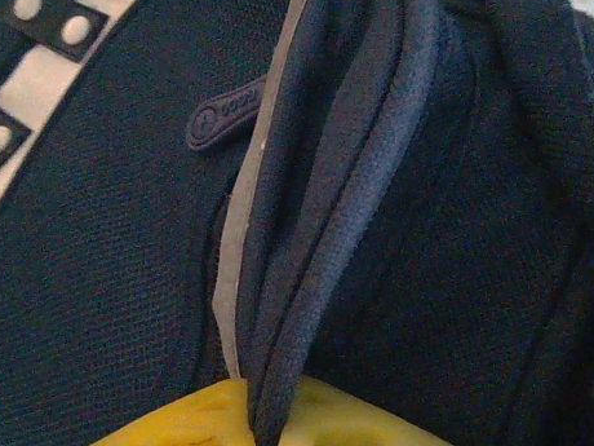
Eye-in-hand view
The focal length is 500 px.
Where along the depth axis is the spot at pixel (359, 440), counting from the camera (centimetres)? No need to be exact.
7 centimetres

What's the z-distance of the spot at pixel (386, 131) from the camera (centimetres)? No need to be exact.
7 centimetres

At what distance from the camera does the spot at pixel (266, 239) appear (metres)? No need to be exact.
0.09 metres

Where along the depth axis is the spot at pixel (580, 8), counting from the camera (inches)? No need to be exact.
22 inches

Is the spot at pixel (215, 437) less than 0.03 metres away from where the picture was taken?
no

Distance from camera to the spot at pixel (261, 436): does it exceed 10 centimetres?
no

